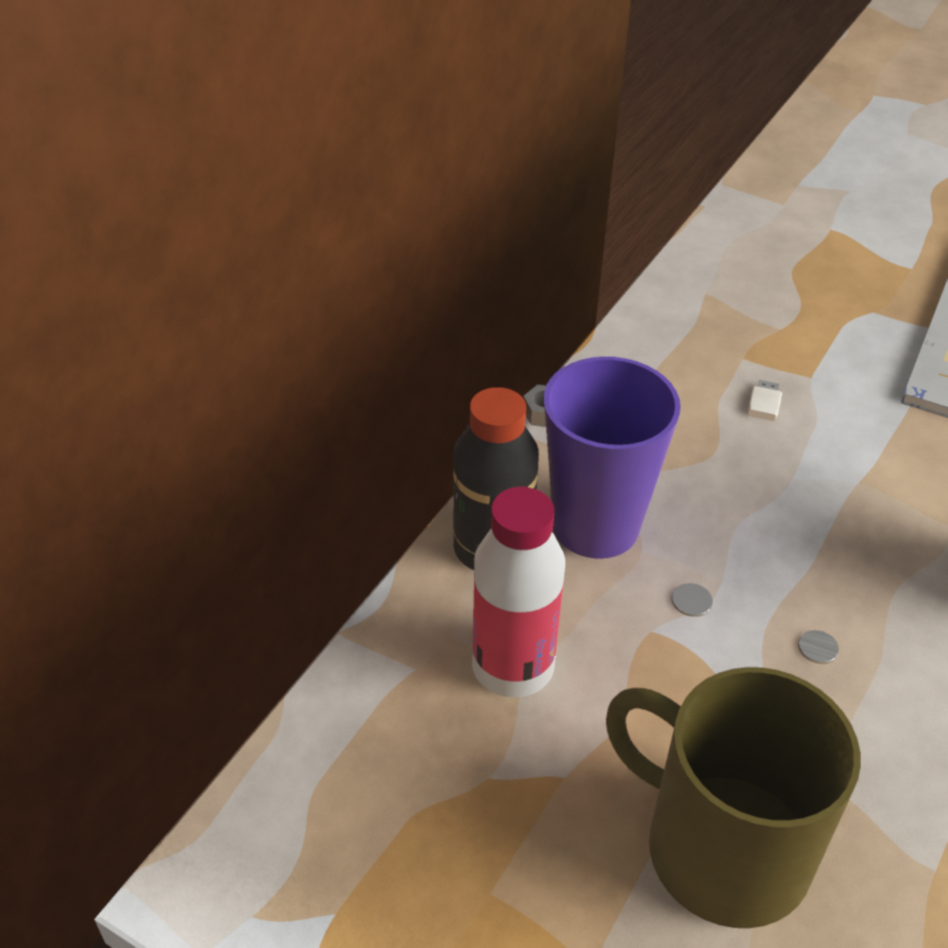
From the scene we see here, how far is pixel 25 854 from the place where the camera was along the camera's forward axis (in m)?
1.073

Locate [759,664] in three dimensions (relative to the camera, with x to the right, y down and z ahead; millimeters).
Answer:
(159, 106, 696)

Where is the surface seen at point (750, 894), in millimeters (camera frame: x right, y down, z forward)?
(125, 190, 565)

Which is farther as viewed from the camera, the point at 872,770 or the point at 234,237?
the point at 234,237

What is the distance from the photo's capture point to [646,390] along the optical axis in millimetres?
718

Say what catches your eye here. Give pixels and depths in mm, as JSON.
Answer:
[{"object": "cup", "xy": [603, 474], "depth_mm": 683}, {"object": "bottle", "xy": [518, 595], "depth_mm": 615}]

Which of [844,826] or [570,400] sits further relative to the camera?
[570,400]

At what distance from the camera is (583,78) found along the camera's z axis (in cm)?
147.6

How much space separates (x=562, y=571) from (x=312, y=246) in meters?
0.566

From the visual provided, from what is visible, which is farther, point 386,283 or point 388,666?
point 386,283

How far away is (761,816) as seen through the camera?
626 millimetres

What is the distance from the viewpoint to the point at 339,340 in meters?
1.207

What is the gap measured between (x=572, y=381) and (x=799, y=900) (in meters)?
0.300

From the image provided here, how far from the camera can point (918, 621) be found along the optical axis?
2.356 ft

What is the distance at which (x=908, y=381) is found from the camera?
2.784ft

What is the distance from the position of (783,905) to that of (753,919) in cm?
1.5

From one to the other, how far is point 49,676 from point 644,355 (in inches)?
21.13

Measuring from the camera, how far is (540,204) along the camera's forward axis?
1510mm
